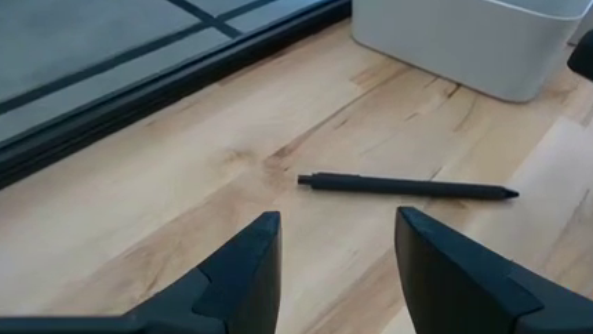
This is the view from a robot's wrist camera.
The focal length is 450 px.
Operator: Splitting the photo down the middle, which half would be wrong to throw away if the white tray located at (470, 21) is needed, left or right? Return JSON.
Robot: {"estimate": "right"}
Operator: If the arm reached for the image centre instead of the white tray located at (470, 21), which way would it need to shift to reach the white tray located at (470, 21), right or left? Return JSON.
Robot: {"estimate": "right"}
